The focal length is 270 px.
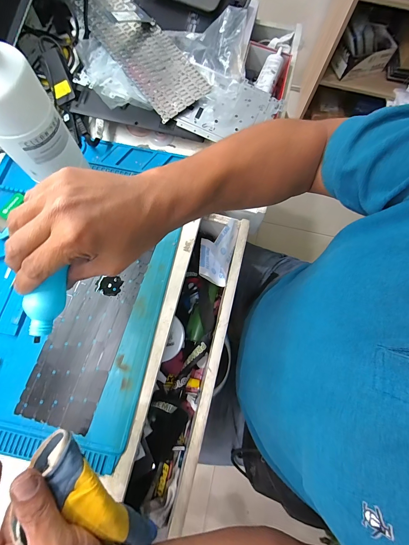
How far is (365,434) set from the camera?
0.702 feet

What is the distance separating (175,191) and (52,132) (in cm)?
18.9

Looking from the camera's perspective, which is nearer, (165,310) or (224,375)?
(165,310)

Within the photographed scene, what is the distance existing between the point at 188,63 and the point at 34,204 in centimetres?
41.0

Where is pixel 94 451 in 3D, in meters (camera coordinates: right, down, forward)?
(-0.138, 0.223, 0.347)

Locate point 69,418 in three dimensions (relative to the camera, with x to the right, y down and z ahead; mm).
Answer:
(-175, 188, 355)

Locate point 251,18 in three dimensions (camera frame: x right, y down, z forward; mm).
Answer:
(105, -561, 571)

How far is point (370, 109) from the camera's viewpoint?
1174 mm

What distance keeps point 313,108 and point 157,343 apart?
1.311 m

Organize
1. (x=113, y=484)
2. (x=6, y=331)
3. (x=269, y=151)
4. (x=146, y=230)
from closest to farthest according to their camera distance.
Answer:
(x=146, y=230) → (x=269, y=151) → (x=113, y=484) → (x=6, y=331)

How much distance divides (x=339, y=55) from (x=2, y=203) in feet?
3.852

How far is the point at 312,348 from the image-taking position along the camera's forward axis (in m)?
0.290

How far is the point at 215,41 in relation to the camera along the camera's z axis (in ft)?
1.419

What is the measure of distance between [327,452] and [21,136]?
1.434 ft

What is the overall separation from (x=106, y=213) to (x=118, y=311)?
0.221 metres

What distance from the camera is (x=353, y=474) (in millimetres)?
215

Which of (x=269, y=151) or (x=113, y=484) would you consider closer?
(x=269, y=151)

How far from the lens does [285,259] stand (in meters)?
0.615

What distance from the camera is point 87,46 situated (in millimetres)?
463

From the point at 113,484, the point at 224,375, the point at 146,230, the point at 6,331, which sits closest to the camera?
the point at 146,230

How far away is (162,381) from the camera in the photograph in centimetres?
44.7

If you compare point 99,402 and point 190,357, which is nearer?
point 99,402

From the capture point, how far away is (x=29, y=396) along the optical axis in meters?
0.360
